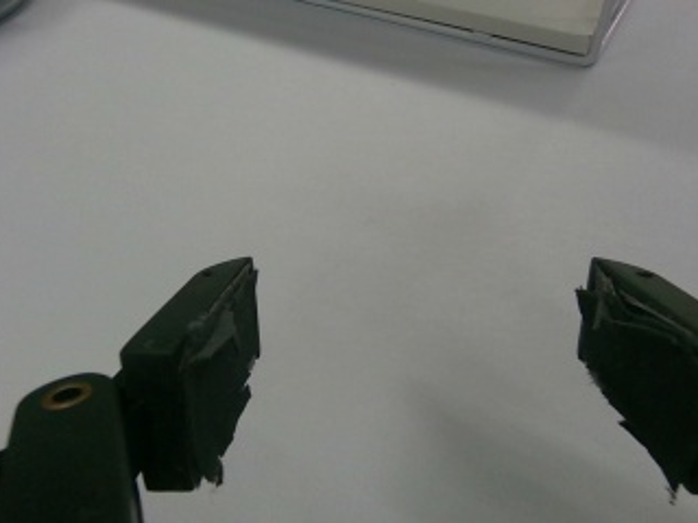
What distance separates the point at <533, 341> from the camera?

15.6 centimetres

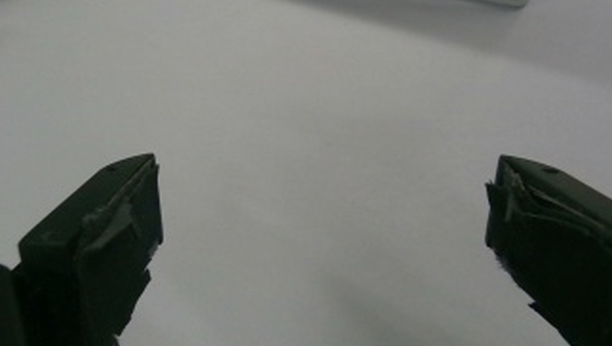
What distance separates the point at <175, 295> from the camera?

16.2 centimetres

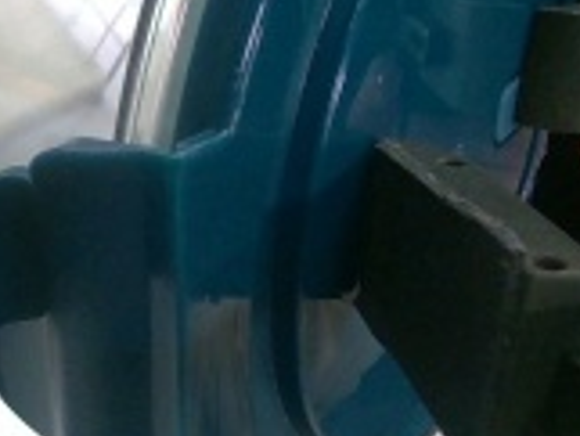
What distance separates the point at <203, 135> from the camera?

8.7 centimetres

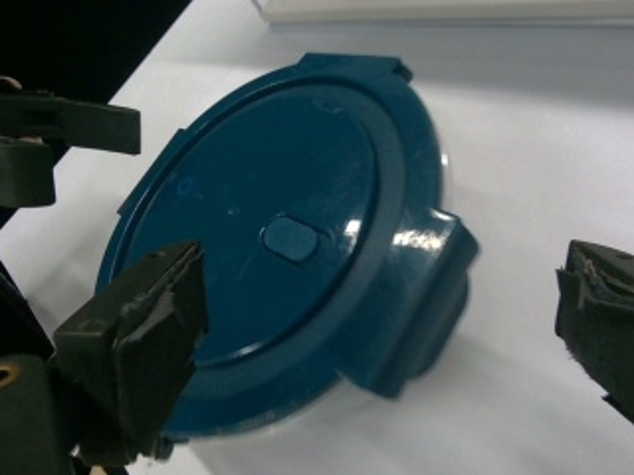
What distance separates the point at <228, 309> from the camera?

13.2 centimetres

